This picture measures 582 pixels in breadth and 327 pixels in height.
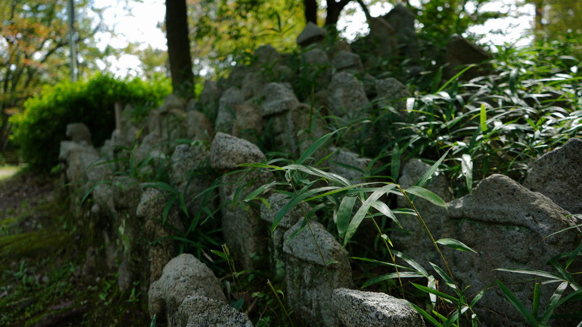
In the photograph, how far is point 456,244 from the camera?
1101 millimetres

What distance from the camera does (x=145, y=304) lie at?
176 cm

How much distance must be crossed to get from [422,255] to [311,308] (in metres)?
0.55

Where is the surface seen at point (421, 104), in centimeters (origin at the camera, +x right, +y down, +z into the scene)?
(76, -34, 200)

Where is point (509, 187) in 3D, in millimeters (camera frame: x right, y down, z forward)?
(795, 87, 1247)

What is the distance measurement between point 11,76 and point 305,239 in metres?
20.1

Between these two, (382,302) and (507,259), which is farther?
(507,259)

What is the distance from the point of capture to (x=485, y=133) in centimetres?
161

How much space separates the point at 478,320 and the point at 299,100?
186 cm

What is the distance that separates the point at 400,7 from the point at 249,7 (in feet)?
9.44

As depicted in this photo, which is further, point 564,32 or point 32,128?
point 32,128

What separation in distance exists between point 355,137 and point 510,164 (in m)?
0.82

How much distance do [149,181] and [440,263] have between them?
67.4 inches

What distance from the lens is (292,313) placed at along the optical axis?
4.58 feet

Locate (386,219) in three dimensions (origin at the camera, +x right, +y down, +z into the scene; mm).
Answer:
(471, 276, 1694)

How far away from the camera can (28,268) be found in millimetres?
2566

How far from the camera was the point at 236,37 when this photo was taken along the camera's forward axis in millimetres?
5438

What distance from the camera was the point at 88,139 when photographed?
16.2ft

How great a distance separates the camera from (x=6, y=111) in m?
14.8

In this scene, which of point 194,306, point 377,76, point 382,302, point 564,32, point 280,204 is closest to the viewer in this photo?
point 382,302

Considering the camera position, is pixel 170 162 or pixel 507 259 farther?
pixel 170 162

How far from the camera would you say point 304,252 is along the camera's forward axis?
4.24 ft

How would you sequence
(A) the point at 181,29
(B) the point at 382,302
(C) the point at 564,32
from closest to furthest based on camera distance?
(B) the point at 382,302 → (C) the point at 564,32 → (A) the point at 181,29
